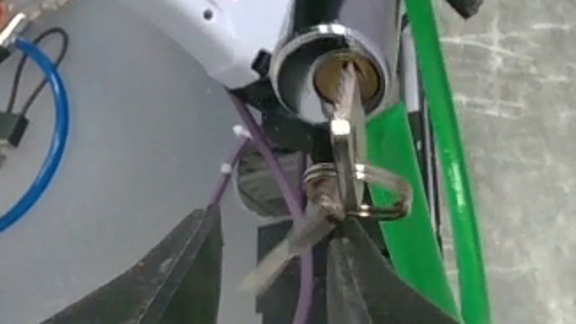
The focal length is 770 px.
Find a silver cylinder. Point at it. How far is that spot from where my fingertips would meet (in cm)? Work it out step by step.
Where the fingertips would meet: pixel (270, 226), depth ≈ 14.9 cm
Silver cylinder: pixel (345, 7), depth ≈ 13.4 cm
Ahead = object depth − fingertip depth = 13.4 − 14.9 = -1.5 cm
Right of the fingertips ≈ 1.4 cm
Down from the fingertips ≈ -4.0 cm
Total distance = √(ahead² + right² + down²) = √((-1.5)² + 1.4² + (-4.0)²) = 4.5 cm
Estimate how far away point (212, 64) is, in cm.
44.1
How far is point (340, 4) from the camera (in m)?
0.135
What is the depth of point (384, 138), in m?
0.165
